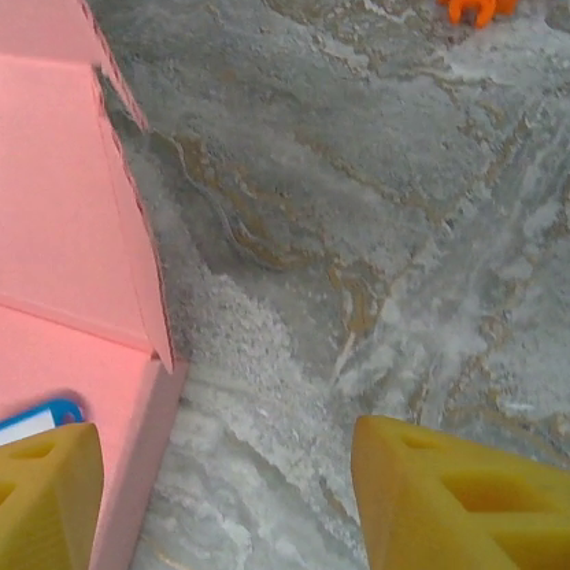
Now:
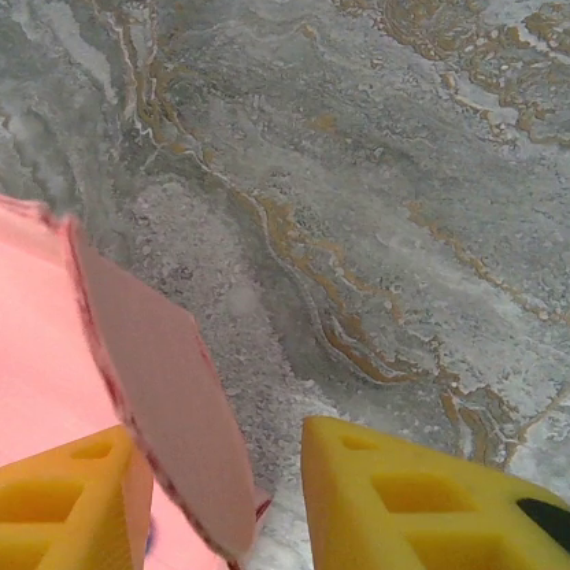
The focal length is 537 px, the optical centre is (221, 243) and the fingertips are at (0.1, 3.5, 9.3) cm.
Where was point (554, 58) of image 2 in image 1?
[390, 19]
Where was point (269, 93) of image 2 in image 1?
[181, 57]
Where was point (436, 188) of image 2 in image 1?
[313, 116]
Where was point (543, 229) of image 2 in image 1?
[392, 138]
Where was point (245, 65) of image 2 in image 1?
[162, 37]
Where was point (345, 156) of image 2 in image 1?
[244, 99]
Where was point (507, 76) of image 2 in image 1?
[359, 33]
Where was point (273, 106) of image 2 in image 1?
[185, 66]
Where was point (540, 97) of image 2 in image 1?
[383, 46]
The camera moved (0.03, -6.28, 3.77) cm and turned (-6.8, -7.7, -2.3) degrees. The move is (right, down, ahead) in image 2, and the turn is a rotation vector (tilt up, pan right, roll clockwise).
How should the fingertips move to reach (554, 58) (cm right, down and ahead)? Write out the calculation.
Match in image 1: (390, 19)
Lens distortion: small
Corrected for the turn = (390, 19) rotated by (6.8, 7.7, 2.3) degrees = (498, -66)
Shift in y = -66 − 58 = -124 px
Pixels from centre = -66 − 243 = -309 px
Depth = (focal length × move down − pixels from centre × move ahead) / shift = (537 × (-6.28) − (-309) × 3.77) / (-124) = (-3372.36 − (-1164.93)) / (-124) = -2207.43 / (-124) = 17.8 cm
Right of the camera ≈ 11.2 cm
Down from the camera ≈ -6.2 cm
From the fingertips = (right, down, depth) − fingertips = (11.2, -6.2, 17.8) − (0.1, 3.5, 9.3) = (11.1, -9.7, 8.5) cm
Between the fingers? no
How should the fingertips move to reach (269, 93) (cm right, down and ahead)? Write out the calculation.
Match in image 1: (181, 57)
Lens distortion: small
Corrected for the turn = (181, 57) rotated by (6.8, 7.7, 2.3) degrees = (262, -18)
Shift in y = -18 − 93 = -111 px
Pixels from centre = -18 − 243 = -261 px
Depth = (focal length × move down − pixels from centre × move ahead) / shift = (537 × (-6.28) − (-261) × 3.77) / (-111) = (-3372.36 − (-983.97)) / (-111) = -2388.39 / (-111) = 21.5 cm
Right of the camera = (x − centre x) × depth / focal length = (269 − 221) × 21.5 / 537 = 1.9 cm
Down from the camera = (y − centre y) × depth / focal length = (93 − 243) × 21.5 / 537 = -6.0 cm
From the fingertips = (right, down, depth) − fingertips = (1.9, -6.0, 21.5) − (0.1, 3.5, 9.3) = (1.8, -9.5, 12.2) cm
Between the fingers? no
